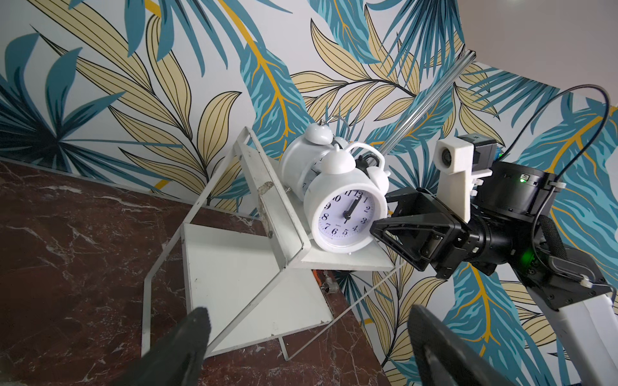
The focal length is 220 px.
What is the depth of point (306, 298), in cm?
45.0
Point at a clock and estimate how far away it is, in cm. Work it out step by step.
Location: (344, 204)
Opposite edges: (304, 194), (385, 199)
Span in the image = √((385 − 304)² + (199 − 194)²) = 81 px
Physical span ≈ 9.2 cm
Depth = focal length × physical span ÷ span in the image = 220 × 9.2 ÷ 81 = 25.0 cm
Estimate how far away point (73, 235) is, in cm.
39.5
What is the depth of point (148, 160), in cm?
55.1
